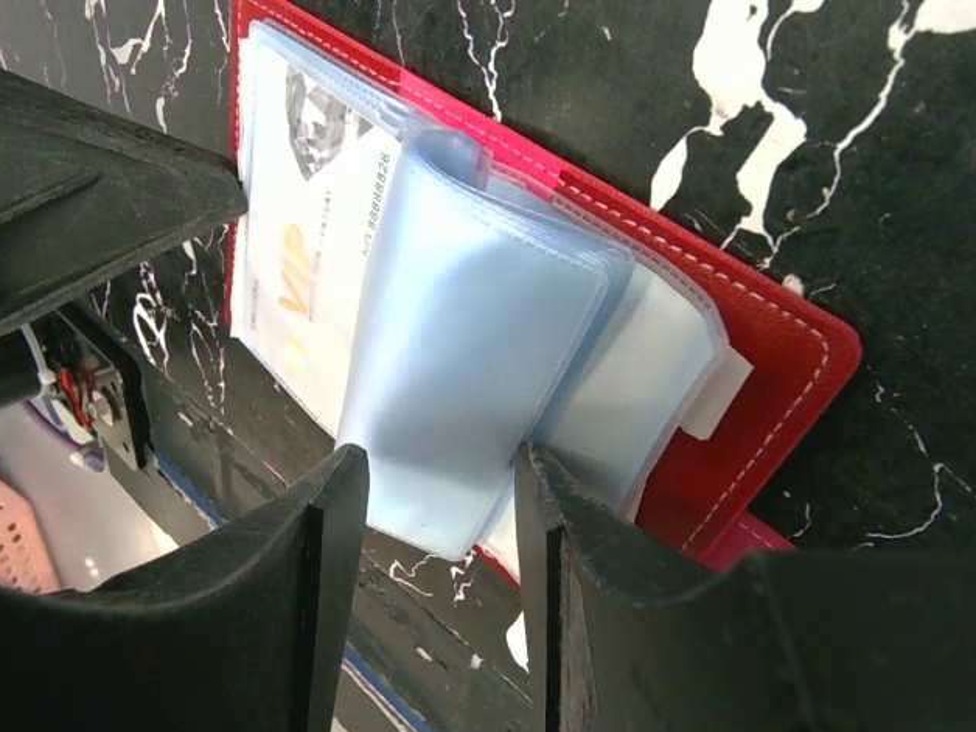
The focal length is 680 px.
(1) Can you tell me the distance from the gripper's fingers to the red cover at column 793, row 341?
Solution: 7.6cm
